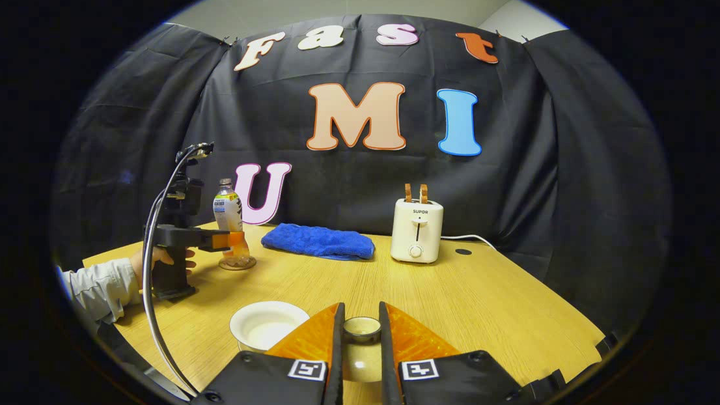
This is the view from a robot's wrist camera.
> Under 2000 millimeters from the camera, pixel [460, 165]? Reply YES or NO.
YES
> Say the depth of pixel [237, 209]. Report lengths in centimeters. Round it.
42 centimeters
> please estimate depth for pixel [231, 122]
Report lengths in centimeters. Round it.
85 centimeters
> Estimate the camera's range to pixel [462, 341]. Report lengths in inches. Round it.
8 inches
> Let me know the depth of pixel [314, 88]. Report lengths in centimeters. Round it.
76 centimeters
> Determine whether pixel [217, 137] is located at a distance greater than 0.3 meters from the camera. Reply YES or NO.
YES
